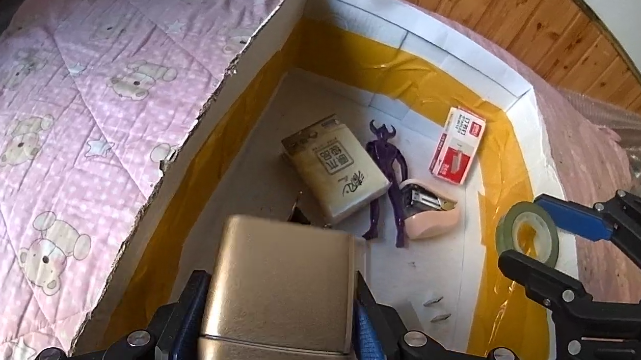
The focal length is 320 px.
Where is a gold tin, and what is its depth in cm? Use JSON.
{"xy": [278, 292], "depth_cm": 8.5}
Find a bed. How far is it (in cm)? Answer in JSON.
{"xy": [23, 114], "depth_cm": 23.7}
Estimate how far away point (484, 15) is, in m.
0.429
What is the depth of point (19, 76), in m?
0.257
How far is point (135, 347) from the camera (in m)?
0.071
